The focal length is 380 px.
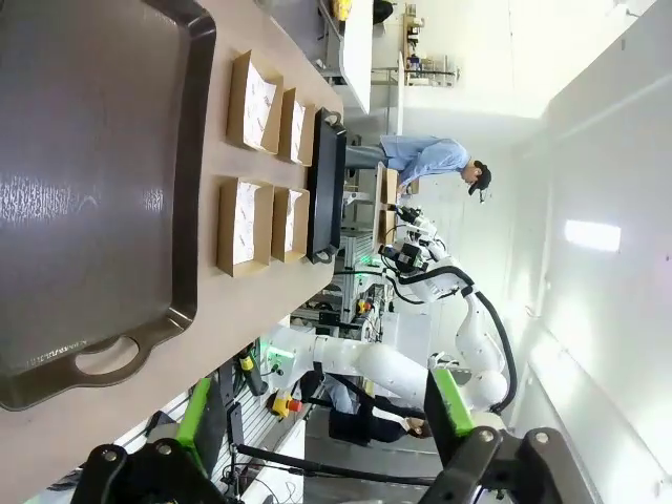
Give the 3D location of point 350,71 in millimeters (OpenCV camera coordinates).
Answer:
(55, -680, 1288)

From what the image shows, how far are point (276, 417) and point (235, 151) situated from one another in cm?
101.6

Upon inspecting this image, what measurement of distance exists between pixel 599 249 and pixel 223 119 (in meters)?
3.165

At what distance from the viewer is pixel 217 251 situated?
1.761 ft

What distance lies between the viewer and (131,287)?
0.360 m

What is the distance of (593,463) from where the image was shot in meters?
2.036

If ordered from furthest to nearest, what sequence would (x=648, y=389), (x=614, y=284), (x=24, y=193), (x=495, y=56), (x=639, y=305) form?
(x=495, y=56)
(x=614, y=284)
(x=639, y=305)
(x=648, y=389)
(x=24, y=193)

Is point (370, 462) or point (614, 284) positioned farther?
point (370, 462)

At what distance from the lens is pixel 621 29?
1.998 meters

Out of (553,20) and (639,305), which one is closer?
(639,305)

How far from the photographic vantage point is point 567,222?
3.293 m

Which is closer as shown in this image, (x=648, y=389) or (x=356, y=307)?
(x=648, y=389)

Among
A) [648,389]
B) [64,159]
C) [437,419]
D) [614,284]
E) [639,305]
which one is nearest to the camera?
[437,419]

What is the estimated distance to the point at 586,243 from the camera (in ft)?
9.395

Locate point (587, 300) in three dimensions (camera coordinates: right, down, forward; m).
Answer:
(2.148, 0.375, 2.732)

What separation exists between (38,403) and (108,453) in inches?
10.31

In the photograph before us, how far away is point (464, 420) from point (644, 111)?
2.989 metres

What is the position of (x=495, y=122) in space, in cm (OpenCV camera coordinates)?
(202.5, -170.5, 432.9)

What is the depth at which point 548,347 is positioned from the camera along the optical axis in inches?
132.84

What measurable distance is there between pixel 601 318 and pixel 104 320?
10.432 feet

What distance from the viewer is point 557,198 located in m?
3.563

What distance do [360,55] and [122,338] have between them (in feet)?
4.875

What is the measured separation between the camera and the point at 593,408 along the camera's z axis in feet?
7.474
